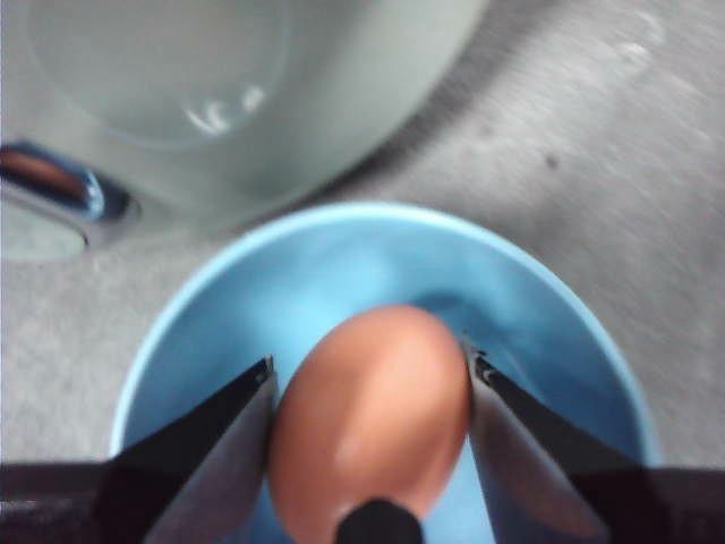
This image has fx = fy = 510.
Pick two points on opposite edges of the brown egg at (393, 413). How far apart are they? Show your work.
Actual span ≈ 4.6 cm
Edges: (269, 449), (469, 392)
Apparent span = √((469 - 269)² + (449 - 392)²) = 208 px
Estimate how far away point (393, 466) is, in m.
0.098
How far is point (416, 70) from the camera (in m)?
0.151
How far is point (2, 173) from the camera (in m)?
0.088
